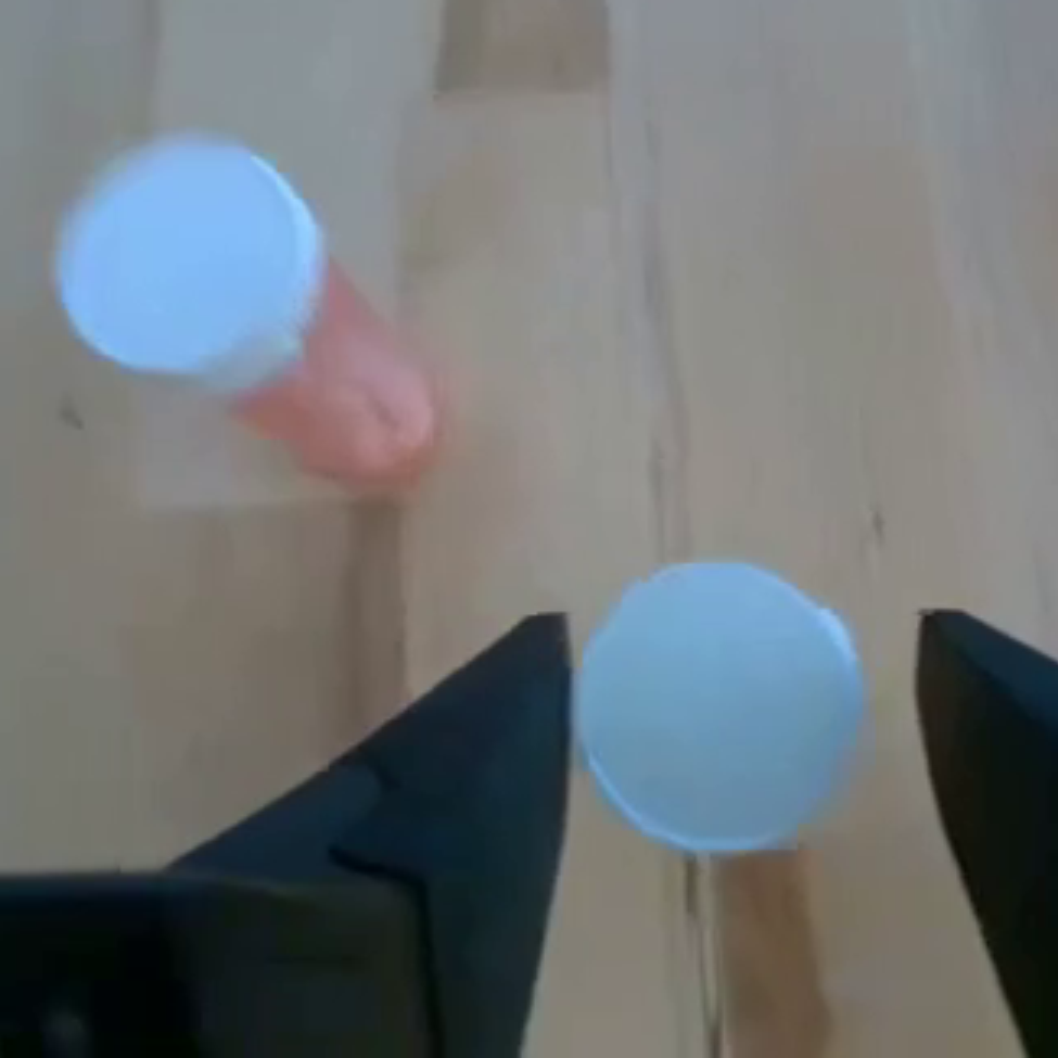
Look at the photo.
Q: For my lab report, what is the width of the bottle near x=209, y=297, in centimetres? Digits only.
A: 2.1
